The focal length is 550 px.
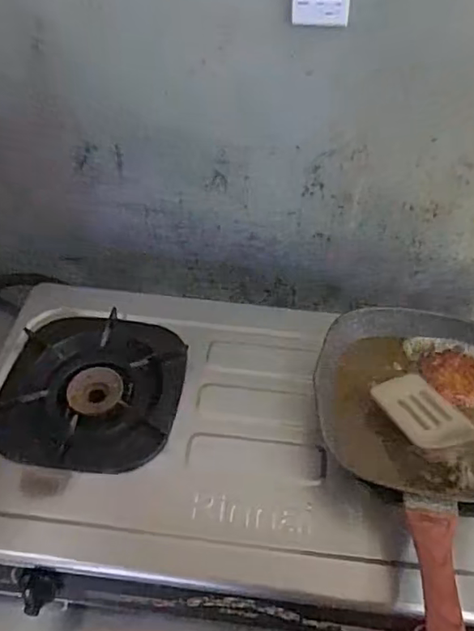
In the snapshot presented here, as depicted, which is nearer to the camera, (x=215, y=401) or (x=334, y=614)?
(x=334, y=614)

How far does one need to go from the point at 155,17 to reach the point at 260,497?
52.7 centimetres

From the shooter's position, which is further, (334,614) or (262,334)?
(262,334)

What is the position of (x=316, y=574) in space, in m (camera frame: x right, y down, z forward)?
(0.082, 0.267, 0.569)

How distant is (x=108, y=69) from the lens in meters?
0.657

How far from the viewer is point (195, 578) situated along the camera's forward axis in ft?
1.896

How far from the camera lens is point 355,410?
24.99 inches

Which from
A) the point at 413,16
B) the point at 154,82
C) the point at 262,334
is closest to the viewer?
the point at 413,16

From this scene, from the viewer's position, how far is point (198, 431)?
0.652 m

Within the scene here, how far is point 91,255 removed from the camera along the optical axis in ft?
2.954

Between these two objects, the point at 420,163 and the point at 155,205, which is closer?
the point at 420,163

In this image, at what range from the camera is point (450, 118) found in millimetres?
628

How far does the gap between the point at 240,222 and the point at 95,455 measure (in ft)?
1.213

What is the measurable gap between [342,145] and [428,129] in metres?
0.099

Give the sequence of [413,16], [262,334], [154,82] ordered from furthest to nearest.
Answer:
[262,334] → [154,82] → [413,16]

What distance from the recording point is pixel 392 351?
682 millimetres

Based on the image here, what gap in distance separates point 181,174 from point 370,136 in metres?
0.251

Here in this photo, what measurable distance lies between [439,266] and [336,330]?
21.9 centimetres

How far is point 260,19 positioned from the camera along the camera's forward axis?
1.881 feet

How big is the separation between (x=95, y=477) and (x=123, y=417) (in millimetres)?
77

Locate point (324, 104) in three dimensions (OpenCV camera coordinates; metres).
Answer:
(0.100, -0.241, 0.631)

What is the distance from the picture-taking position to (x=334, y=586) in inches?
22.19

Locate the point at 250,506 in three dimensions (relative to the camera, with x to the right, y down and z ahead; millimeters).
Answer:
(15, 205, 594)
